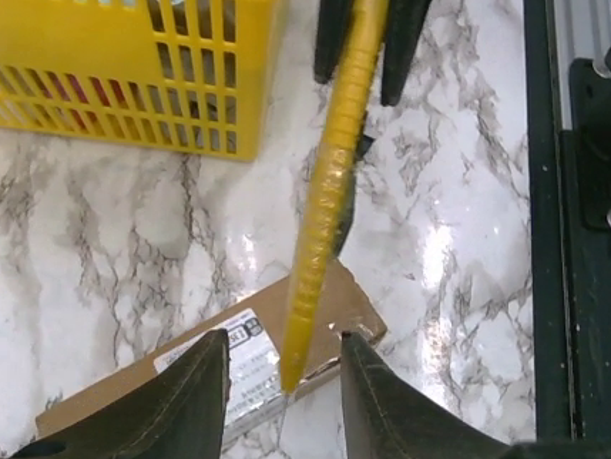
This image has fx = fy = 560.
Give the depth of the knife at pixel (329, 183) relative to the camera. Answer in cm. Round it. Close to 14 cm.
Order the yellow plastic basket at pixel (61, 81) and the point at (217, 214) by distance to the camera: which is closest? That's the yellow plastic basket at pixel (61, 81).
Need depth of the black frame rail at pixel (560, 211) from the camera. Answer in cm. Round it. That's 53 cm.
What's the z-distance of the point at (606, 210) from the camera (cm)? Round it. I'd say 52 cm.
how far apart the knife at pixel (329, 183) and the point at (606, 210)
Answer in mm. Best guess: 464 mm.
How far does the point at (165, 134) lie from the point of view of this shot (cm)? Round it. Approximately 50 cm.
